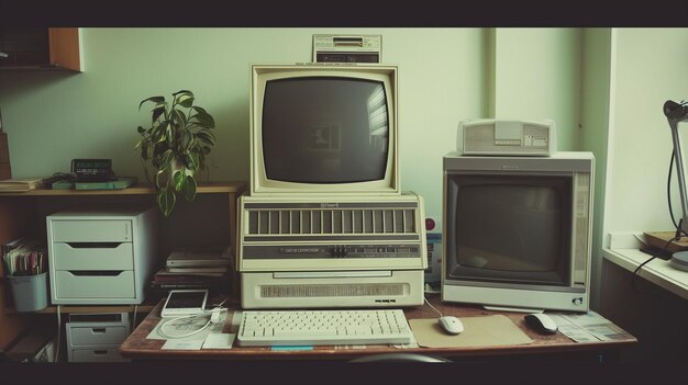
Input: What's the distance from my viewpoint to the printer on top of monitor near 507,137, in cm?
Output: 165.7 cm
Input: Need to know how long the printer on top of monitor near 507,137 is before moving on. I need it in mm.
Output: 270 mm
